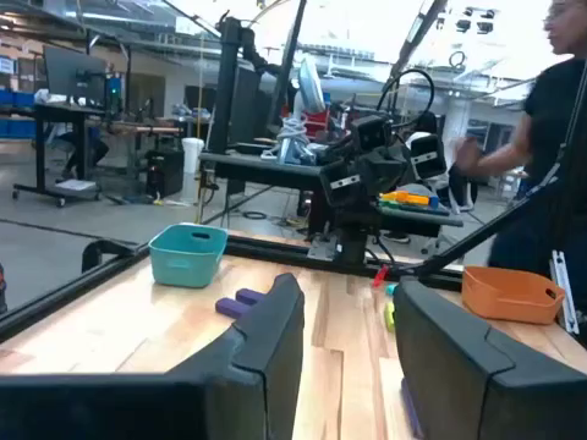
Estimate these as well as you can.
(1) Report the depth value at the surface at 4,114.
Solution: 427.7 centimeters
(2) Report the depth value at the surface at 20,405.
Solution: 3.7 centimeters
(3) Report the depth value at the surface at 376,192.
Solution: 56.6 centimeters
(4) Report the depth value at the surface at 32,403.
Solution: 3.7 centimeters
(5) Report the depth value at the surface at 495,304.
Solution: 62.2 centimeters
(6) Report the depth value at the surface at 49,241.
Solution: 305.8 centimeters
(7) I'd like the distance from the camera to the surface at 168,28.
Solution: 461.6 centimeters
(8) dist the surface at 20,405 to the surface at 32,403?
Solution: 0.1 centimeters
